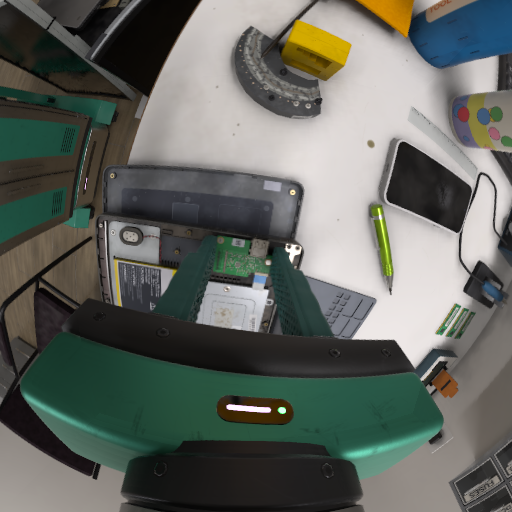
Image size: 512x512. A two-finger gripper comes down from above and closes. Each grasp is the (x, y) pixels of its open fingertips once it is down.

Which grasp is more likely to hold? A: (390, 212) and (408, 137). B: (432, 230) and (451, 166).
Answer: B

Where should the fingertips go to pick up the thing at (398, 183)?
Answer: [[421, 225], [440, 158]]

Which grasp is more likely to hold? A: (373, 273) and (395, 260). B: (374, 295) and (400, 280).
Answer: A

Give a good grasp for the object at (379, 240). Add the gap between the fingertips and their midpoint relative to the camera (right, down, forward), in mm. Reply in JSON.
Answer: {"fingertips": [[369, 260], [395, 247]], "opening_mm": 38, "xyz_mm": [147, -3, 242]}

